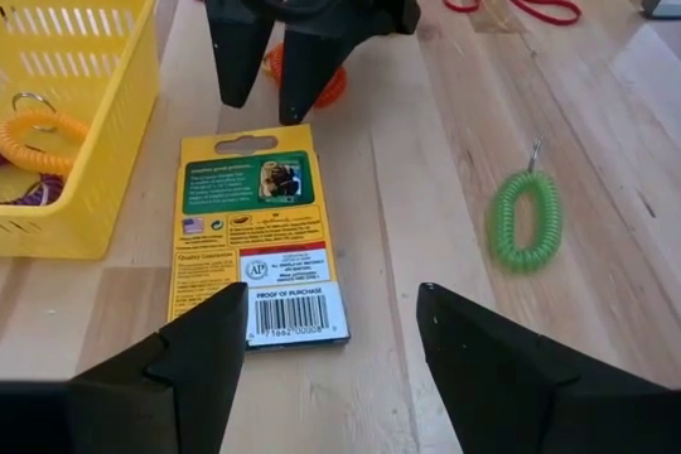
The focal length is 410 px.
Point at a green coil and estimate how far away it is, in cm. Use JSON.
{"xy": [525, 260], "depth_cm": 18.8}
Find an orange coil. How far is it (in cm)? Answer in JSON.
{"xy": [337, 92], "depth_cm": 25.1}
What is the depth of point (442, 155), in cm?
22.8
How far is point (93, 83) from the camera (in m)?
0.25
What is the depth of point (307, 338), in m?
0.16
